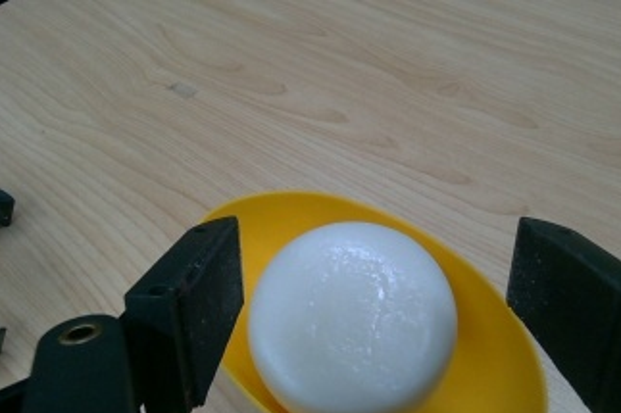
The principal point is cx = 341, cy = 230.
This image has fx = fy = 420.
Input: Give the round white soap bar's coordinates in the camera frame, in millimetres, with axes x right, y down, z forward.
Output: (3, 24, 123)
